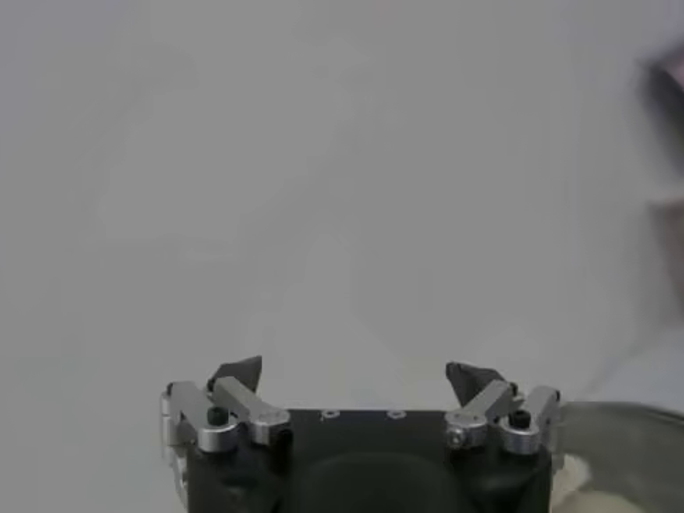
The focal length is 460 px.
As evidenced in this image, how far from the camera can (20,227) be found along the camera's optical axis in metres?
0.476

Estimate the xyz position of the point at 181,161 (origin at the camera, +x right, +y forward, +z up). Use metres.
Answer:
(-0.193, 0.548, 0.114)

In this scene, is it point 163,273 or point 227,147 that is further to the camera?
point 227,147

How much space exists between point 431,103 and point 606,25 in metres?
0.447

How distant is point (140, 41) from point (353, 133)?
0.289 m

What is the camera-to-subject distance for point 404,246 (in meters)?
0.637

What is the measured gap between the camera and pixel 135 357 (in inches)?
19.63

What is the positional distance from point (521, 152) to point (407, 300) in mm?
318

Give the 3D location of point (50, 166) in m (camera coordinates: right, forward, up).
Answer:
(-0.322, 0.497, 0.099)

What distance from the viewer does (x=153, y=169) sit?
1.757ft

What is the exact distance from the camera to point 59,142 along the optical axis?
504 millimetres

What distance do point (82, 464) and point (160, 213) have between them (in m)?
0.280

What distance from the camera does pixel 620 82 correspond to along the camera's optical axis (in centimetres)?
85.8

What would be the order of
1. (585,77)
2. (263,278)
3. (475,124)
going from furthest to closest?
(585,77) → (475,124) → (263,278)

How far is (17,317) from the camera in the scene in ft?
1.519

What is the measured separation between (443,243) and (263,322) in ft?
0.923

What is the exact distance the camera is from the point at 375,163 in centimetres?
63.9

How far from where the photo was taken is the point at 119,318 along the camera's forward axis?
1.635 feet

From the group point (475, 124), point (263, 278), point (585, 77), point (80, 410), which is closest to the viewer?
point (80, 410)

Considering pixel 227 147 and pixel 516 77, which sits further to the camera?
pixel 516 77

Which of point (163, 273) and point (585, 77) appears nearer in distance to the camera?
point (163, 273)

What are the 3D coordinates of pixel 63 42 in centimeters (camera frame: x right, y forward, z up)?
(-32.2, 52.1, 24.7)

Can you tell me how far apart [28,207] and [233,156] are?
232mm
